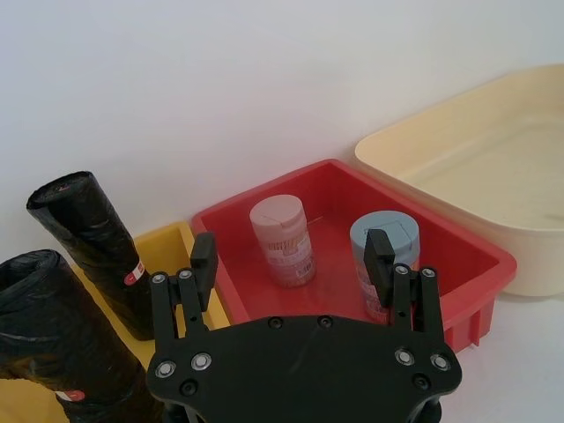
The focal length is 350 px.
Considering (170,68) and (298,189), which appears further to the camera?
(298,189)

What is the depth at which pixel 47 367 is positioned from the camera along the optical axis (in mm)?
175

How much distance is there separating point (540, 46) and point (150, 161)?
628 millimetres

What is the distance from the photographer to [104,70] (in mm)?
293

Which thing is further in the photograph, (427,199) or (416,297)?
(427,199)

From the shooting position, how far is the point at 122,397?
20.9 centimetres

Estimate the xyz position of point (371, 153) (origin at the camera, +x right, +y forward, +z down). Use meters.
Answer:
(0.117, 0.448, -0.074)

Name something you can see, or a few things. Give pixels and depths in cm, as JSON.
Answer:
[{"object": "garbage bag", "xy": [48, 330], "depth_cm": 17.0}]

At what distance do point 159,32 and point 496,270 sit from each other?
1.077 ft

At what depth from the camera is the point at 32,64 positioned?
0.883 feet

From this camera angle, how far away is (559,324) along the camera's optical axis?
25.2 cm

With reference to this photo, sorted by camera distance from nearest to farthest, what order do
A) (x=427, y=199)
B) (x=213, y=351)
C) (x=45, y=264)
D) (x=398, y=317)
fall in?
1. (x=213, y=351)
2. (x=398, y=317)
3. (x=45, y=264)
4. (x=427, y=199)

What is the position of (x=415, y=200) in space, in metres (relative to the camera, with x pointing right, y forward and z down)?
(0.122, 0.313, -0.010)

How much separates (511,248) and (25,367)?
313mm

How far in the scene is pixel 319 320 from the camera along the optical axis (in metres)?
0.120

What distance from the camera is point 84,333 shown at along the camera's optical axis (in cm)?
18.6

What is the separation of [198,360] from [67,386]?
0.128m

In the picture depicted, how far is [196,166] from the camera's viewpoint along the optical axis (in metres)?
0.357
